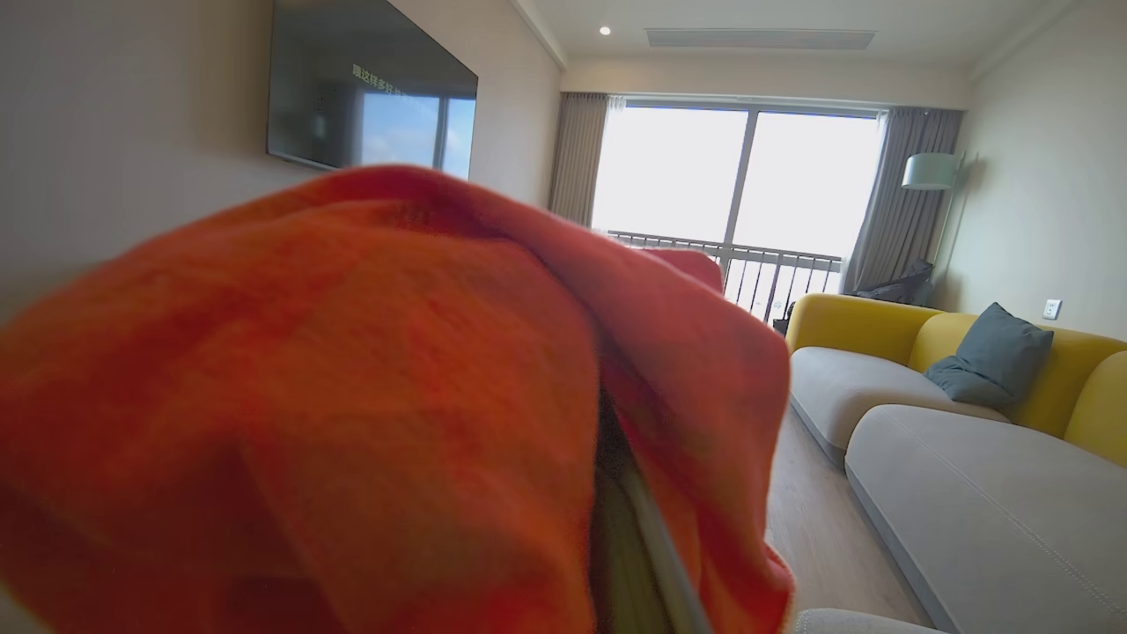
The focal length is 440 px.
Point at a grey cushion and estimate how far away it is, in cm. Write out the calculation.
Position in the image: (990, 351)
Endpoints: (961, 402), (1031, 323)
Span in the image = sqrt((1031 - 961)^2 + (402 - 323)^2) = 106 px
Physical span ≈ 33.4 cm
Depth = focal length * physical span / span in the image = 440 * 33.4 / 106 = 138.6 cm
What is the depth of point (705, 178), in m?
3.592
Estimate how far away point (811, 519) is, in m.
1.270
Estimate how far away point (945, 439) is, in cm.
105.7
